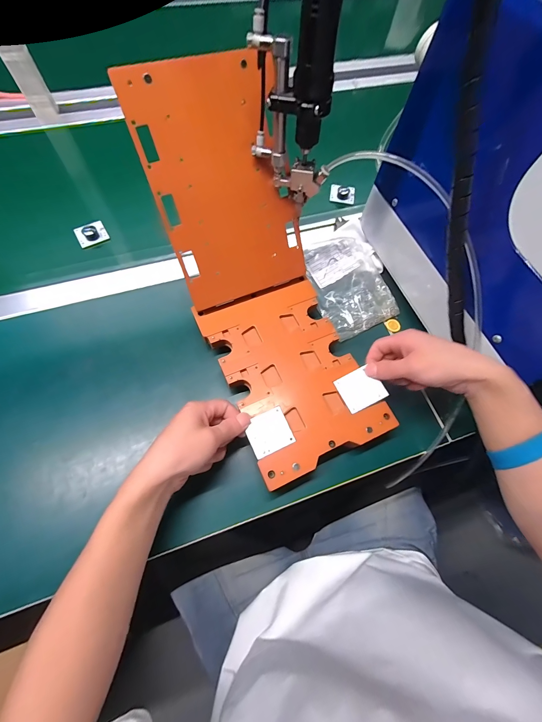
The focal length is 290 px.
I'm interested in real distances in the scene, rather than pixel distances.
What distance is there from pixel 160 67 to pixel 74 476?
41.7cm

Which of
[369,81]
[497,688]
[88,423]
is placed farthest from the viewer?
[369,81]

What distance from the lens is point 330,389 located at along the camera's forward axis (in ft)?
1.152

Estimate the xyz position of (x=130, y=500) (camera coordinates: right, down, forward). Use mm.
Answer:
(-118, 117, 245)

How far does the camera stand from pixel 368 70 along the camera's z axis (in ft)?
2.411

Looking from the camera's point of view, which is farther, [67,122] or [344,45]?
[344,45]

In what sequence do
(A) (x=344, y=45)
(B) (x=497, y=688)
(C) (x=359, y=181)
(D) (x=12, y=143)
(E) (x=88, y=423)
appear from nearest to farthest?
(B) (x=497, y=688), (E) (x=88, y=423), (C) (x=359, y=181), (D) (x=12, y=143), (A) (x=344, y=45)

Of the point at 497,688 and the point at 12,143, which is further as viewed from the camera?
the point at 12,143

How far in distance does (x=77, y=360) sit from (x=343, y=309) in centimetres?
37.0

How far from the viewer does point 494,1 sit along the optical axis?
0.522 feet

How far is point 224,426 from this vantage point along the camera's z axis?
29.9 centimetres

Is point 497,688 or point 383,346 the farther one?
point 383,346

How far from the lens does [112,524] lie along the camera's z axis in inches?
9.41

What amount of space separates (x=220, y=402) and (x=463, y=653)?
30.4 cm

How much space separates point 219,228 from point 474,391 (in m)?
0.329

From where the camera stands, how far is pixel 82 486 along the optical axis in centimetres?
32.1

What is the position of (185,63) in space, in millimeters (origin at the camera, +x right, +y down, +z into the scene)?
(-80, -277, 272)

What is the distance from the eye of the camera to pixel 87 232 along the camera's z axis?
1.497 ft

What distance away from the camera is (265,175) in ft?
1.084

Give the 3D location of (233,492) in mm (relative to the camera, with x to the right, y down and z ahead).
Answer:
(-44, 157, 347)

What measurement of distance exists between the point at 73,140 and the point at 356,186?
2.076ft

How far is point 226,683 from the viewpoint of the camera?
34.5cm

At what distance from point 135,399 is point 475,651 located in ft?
1.347
